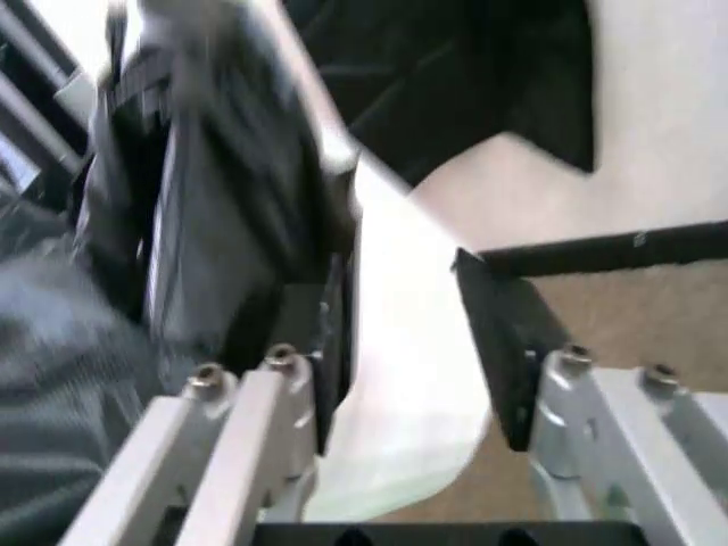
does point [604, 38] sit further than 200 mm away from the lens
yes
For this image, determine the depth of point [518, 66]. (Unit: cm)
roughly 37.4 cm
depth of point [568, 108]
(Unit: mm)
roughly 347 mm
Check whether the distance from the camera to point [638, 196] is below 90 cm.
yes
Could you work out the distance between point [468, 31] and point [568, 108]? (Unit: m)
roughly 0.125 m
